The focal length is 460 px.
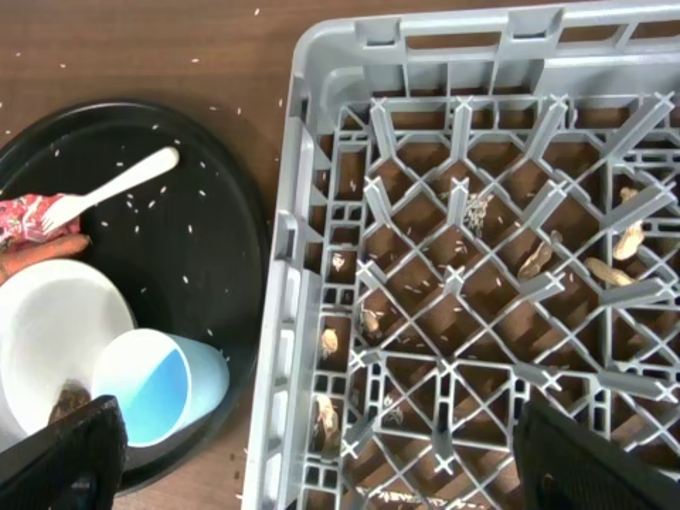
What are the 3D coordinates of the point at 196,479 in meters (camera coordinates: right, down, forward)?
(-0.118, 0.183, 0.368)

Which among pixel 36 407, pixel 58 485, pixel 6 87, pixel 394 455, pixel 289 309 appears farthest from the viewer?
pixel 6 87

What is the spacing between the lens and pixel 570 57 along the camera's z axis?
0.312 metres

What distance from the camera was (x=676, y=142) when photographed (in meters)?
0.334

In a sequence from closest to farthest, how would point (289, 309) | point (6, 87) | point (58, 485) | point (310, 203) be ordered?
point (58, 485), point (289, 309), point (310, 203), point (6, 87)

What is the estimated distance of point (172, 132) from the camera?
42.5 centimetres

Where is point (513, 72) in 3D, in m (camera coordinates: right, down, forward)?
(0.126, -0.132, 0.339)

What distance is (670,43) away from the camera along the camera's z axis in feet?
0.959

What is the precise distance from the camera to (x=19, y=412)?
40.6cm

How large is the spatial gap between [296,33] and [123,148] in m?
0.199

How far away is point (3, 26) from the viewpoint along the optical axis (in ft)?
1.659

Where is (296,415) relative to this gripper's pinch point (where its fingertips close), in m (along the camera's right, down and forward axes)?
(-0.025, 0.077, 0.225)

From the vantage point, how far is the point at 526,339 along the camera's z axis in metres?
0.334

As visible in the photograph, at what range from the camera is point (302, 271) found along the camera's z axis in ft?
1.043

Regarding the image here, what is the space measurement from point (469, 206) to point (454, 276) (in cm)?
9.4

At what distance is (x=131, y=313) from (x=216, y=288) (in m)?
0.080

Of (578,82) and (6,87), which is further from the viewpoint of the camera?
(6,87)

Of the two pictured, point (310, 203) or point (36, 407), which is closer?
point (310, 203)

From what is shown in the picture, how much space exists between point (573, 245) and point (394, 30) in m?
0.197

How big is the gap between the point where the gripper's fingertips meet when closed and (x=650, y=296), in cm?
23.9

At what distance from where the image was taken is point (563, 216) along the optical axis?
1.132 ft

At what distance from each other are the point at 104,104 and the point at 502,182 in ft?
1.223

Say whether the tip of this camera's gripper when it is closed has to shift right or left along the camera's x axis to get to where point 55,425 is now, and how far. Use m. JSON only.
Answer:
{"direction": "left", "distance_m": 0.042}

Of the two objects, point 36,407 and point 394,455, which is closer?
point 394,455

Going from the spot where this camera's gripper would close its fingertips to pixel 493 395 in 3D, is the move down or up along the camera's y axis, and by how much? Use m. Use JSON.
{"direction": "down", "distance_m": 0.062}

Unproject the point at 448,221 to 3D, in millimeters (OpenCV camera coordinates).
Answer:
(79, -25, 344)

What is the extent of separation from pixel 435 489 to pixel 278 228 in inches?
8.43
